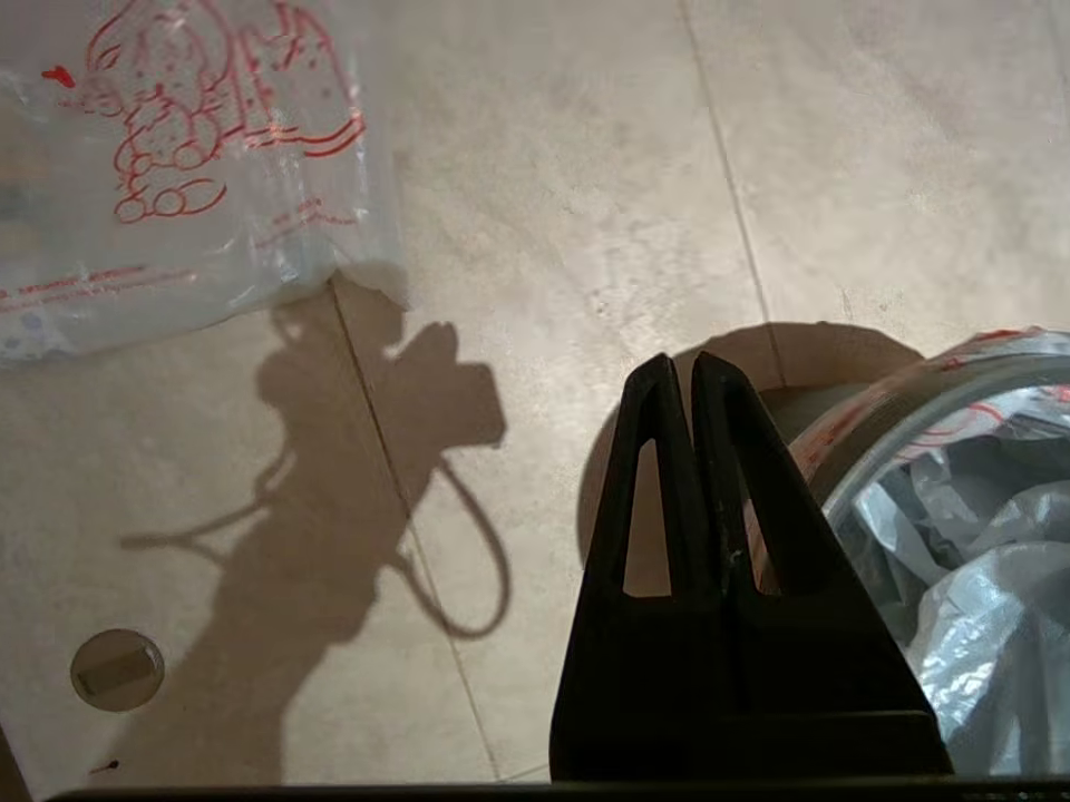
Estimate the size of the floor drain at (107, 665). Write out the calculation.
Real size ≈ 5.9 cm
Edges: (77, 650), (156, 690)
Size in the image = √((156 - 77)² + (690 - 650)²) = 89 px
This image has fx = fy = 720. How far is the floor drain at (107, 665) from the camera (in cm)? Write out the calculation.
Distance = focal length × real size / size in the image = 720 × 5.9 / 89 = 47.7 cm
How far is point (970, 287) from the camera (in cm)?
59.0
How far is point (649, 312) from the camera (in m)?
0.55
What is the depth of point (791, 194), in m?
0.56
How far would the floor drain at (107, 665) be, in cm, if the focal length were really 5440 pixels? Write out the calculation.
Distance = focal length × real size / size in the image = 5440 × 5.9 / 89 = 360.6 cm
